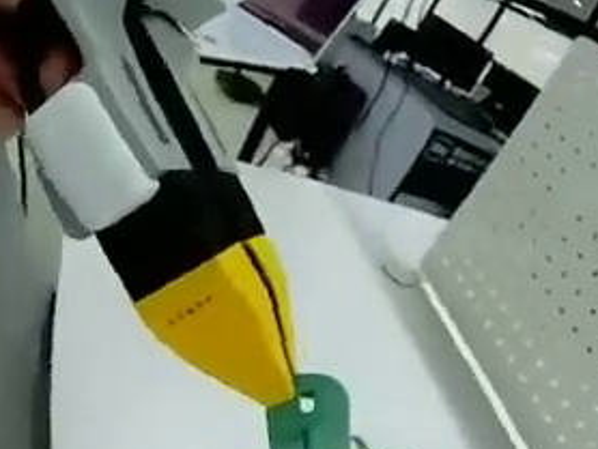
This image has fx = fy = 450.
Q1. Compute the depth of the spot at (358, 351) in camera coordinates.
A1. 0.413 meters.

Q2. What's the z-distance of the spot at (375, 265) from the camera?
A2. 0.561 meters.

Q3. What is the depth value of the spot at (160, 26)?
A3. 0.134 meters.

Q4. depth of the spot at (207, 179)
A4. 0.117 meters.

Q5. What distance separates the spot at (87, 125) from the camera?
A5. 0.086 meters.

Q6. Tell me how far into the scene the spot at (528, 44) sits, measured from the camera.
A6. 3.652 meters.

